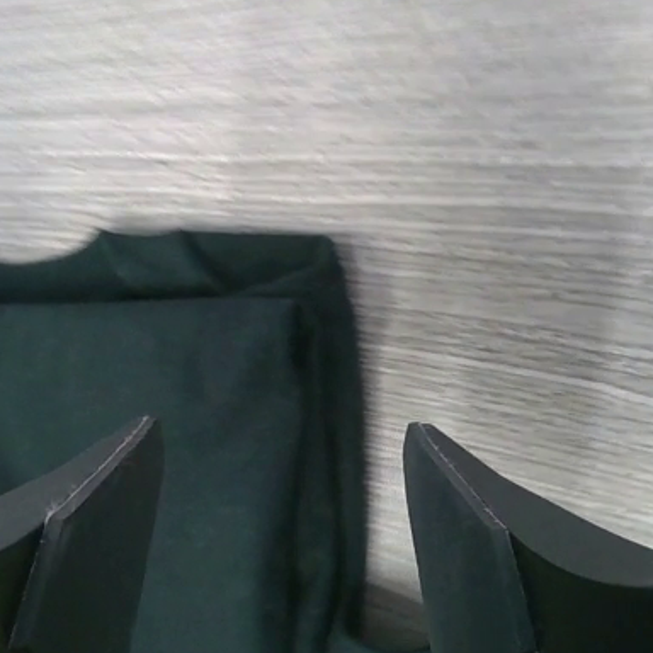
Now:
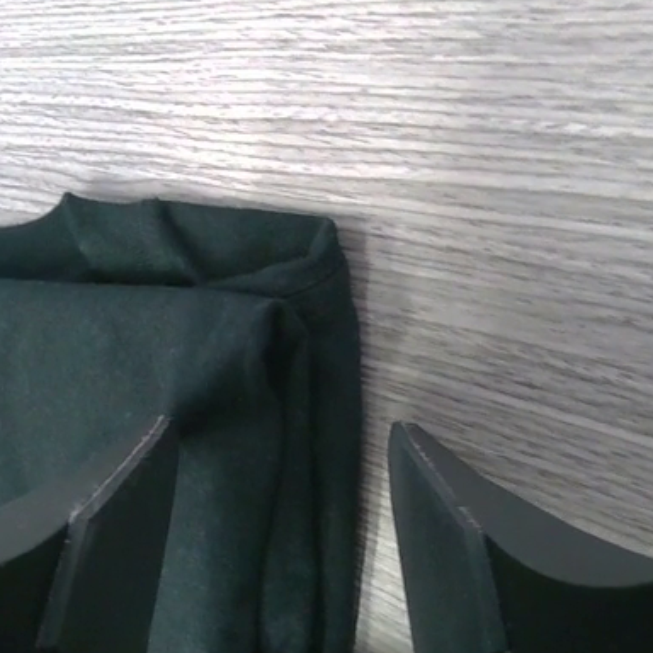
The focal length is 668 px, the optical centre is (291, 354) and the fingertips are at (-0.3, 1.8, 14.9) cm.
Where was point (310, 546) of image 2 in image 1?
[330, 494]
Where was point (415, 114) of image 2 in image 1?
[388, 155]
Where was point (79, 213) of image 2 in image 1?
[114, 245]
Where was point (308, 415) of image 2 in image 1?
[322, 389]
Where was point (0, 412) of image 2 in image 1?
[51, 416]
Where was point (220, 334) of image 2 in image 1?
[248, 330]
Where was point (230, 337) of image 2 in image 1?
[258, 332]
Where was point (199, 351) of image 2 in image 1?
[232, 345]
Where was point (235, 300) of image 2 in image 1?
[262, 302]
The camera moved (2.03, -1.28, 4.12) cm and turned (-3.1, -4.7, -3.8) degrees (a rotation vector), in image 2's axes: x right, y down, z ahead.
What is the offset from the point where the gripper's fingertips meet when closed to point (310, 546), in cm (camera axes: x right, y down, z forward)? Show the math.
In image 1: (330, 494)
Lens distortion: small
Corrected for the turn = (330, 494) rotated by (3.1, 4.7, 3.8) degrees = (376, 462)
Parallax in y = 462 - 546 = -84 px
Pixels from centre = 462 - 354 = 108 px
Depth = (focal length * move down - pixels from centre * move ahead) / parallax = (668 * (-1.28) - 108 * 4.12) / (-84) = (-855.04 - 444.96) / (-84) = -1300 / (-84) = 15.5 cm
Right of the camera = (x - centre x) * depth / focal length = (310 - 291) * 15.5 / 668 = 0.4 cm
Down from the camera = (y - centre y) * depth / focal length = (546 - 354) * 15.5 / 668 = 4.5 cm
Offset = (right, down, depth) - fingertips = (0.4, 4.5, 15.5) - (-0.3, 1.8, 14.9) = (0.7, 2.7, 0.6) cm
Is that point where the fingertips would close? no
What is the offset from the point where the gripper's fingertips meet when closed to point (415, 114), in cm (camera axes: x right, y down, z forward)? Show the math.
In image 1: (388, 155)
Lens distortion: small
Corrected for the turn = (388, 155) rotated by (3.1, 4.7, 3.8) degrees = (462, 120)
Parallax in x = 462 - 415 = 47 px
Pixels from centre = 462 - 291 = 171 px
Depth = (focal length * move right - pixels from centre * move ahead) / parallax = (668 * 2.03 - 171 * 4.12) / 47 = (1356.04 - 704.52) / 47 = 651.52 / 47 = 13.9 cm
Right of the camera = (x - centre x) * depth / focal length = (415 - 291) * 13.9 / 668 = 2.6 cm
Down from the camera = (y - centre y) * depth / focal length = (114 - 354) * 13.9 / 668 = -5.0 cm
Offset = (right, down, depth) - fingertips = (2.6, -5.0, 13.9) - (-0.3, 1.8, 14.9) = (2.9, -6.8, -1.0) cm
Is that point where the fingertips would close? no
